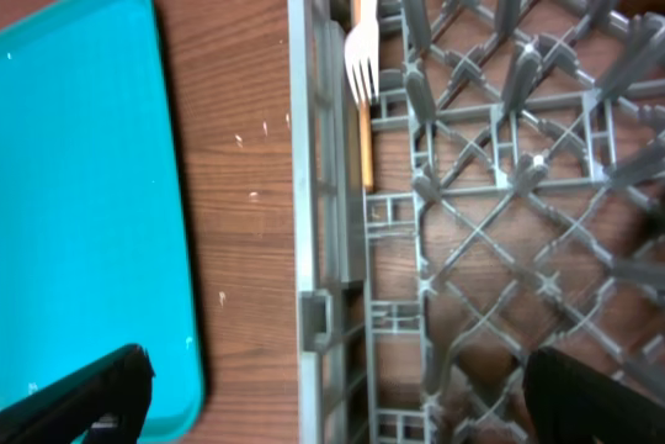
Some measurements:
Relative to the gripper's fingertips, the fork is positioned 13 millimeters to the right, 67 millimeters up and 191 millimeters forward.
